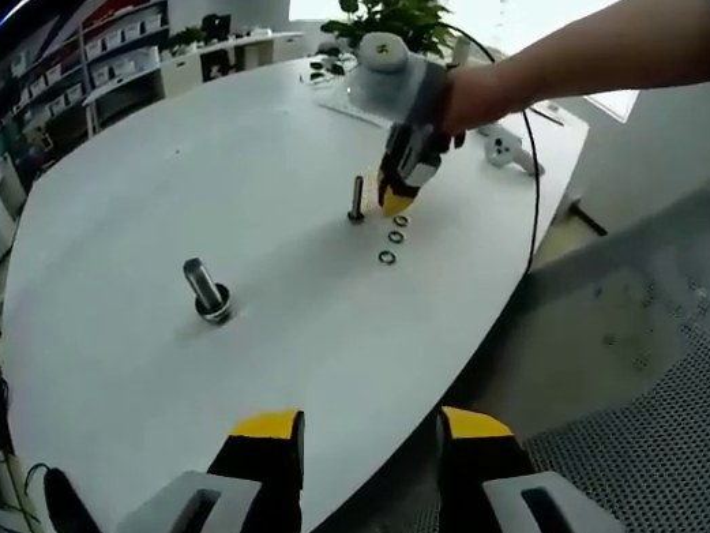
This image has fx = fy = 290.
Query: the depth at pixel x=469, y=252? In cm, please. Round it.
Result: I'd estimate 33 centimetres.
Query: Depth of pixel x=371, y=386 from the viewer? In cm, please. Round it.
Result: About 22 centimetres from the camera.
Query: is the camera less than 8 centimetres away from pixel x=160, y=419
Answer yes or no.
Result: No.
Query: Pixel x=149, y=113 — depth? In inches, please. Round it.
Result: The depth is 26 inches.
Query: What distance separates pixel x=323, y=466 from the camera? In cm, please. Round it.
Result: Depth: 18 centimetres.
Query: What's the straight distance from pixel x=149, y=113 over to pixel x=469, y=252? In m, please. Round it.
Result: Roughly 1.00 metres in a straight line.
